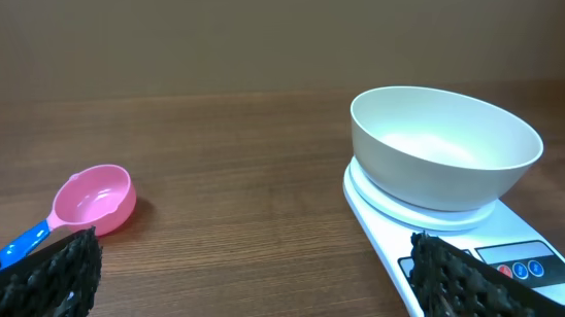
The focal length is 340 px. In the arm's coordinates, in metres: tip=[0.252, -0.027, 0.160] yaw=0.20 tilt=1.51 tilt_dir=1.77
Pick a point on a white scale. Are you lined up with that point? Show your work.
White scale: at (541, 261)
Going straight down, the gripper lands: below the picture
Error right in the picture ≈ 0.237 m
Error up in the picture ≈ 0.125 m
Picture right, in the arm's axes = (cos(yaw), sin(yaw)) = (cos(0.20), sin(0.20)) = (0.980, 0.199)
Picture up, in the arm's axes = (-sin(yaw), cos(yaw)) = (-0.199, 0.980)
Move = error right × picture right + error up × picture up = 0.237 × (0.980, 0.199) + 0.125 × (-0.199, 0.980) = (0.207, 0.170) m
New position = tip + move = (0.252, -0.027) + (0.207, 0.170) = (0.459, 0.143) m
Distance to move = √(0.207² + 0.170²) = 0.268 m
Lined up (within 0.02 m)? 0.268 ≥ 0.02, so no
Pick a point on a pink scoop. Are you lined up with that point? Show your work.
Pink scoop: at (89, 200)
Going straight down, the gripper lands: below the picture
Error right in the picture ≈ -0.182 m
Error up in the picture ≈ 0.201 m
Picture right, in the arm's axes = (cos(yaw), sin(yaw)) = (cos(0.20), sin(0.20)) = (0.980, 0.199)
Picture up, in the arm's axes = (-sin(yaw), cos(yaw)) = (-0.199, 0.980)
Move = error right × picture right + error up × picture up = -0.182 × (0.980, 0.199) + 0.201 × (-0.199, 0.980) = (-0.218, 0.161) m
New position = tip + move = (0.252, -0.027) + (-0.218, 0.161) = (0.034, 0.134) m
Distance to move = √((-0.218)² + 0.161²) = 0.271 m
Lined up (within 0.02 m)? 0.271 ≥ 0.02, so no
